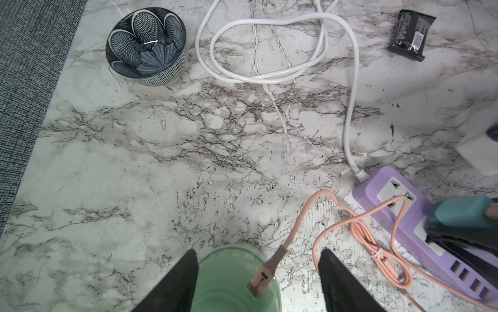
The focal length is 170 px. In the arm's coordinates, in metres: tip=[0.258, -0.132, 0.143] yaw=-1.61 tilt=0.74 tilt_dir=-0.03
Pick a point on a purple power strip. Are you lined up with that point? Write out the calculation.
Purple power strip: at (450, 271)
Where the gripper would land, going straight down: (256, 230)
Offset right in the image: about 0.199 m
Offset up in the image: about -0.034 m
Image right, in the arm's axes = (cos(yaw), sin(yaw)) = (cos(-1.61), sin(-1.61)) = (-0.039, -0.999)
Image up, in the arm's axes = (-sin(yaw), cos(yaw)) = (0.999, -0.039)
Move = offset right * image right + offset up * image up = 0.199 * (-0.039, -0.999) + (-0.034) * (0.999, -0.039) = (-0.042, -0.197) m
Goal = tip + move = (0.258, -0.132) + (-0.042, -0.197) = (0.216, -0.329) m
Length of the move = sqrt((-0.042)^2 + (-0.197)^2) = 0.201 m
Lined up (within 0.02 m)? 0.201 >= 0.02, so no
